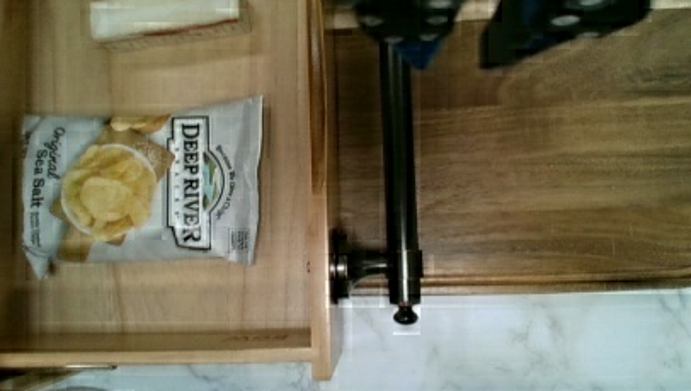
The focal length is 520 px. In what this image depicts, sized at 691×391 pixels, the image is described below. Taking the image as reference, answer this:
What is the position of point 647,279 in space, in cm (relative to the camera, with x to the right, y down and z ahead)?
(22.7, 6.3, 39.3)

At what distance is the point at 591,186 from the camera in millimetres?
406

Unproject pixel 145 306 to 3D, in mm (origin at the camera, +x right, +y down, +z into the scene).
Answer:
(-156, 87, 414)

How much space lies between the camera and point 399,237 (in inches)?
13.72

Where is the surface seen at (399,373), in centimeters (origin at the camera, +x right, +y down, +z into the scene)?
(4.3, 14.3, 42.2)

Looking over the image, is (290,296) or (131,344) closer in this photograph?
(131,344)

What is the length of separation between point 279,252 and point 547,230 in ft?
0.683

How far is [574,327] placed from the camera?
1.341 feet

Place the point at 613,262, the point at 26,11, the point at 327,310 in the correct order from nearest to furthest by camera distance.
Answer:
1. the point at 327,310
2. the point at 613,262
3. the point at 26,11

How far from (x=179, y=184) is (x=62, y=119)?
0.107 m

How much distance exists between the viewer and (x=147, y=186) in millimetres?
384

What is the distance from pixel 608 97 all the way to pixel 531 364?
0.218 metres

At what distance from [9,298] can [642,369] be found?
0.483m

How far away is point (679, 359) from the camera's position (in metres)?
0.400

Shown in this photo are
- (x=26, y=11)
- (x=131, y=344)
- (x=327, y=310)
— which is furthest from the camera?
(x=26, y=11)

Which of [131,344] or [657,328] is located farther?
[657,328]

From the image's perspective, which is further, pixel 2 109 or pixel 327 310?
pixel 2 109

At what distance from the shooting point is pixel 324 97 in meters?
0.347

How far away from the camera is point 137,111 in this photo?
0.429 metres

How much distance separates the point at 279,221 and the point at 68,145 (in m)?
0.165

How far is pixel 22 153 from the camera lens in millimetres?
393

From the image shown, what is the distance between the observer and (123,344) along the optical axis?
1.207 feet

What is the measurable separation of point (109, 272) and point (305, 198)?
16.5cm
